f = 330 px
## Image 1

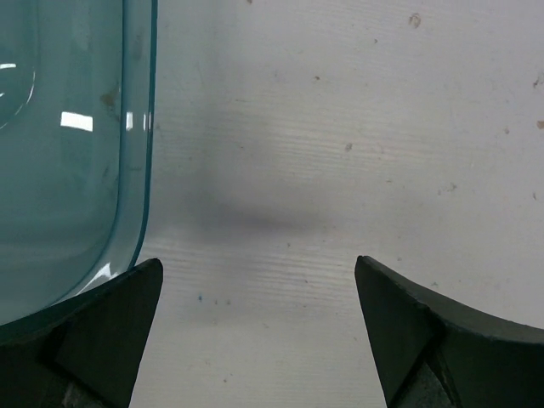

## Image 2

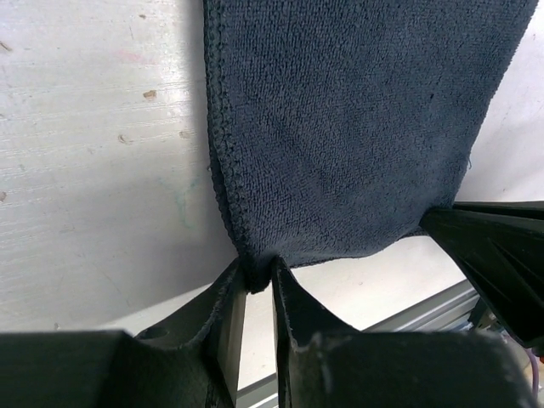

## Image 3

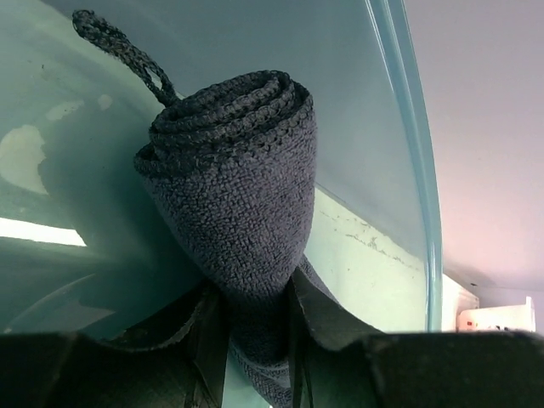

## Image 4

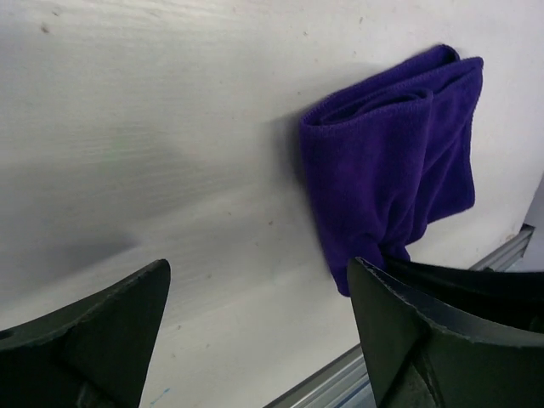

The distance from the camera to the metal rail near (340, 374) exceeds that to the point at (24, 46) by 25cm.
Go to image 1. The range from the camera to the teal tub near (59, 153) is 19cm.
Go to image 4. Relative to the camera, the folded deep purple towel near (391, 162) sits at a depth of 20cm.
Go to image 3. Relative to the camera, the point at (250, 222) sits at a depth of 9cm.
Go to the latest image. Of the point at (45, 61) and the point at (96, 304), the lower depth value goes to the point at (96, 304).
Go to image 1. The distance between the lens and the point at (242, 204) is 21cm.
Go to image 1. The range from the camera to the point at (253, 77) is 19cm.
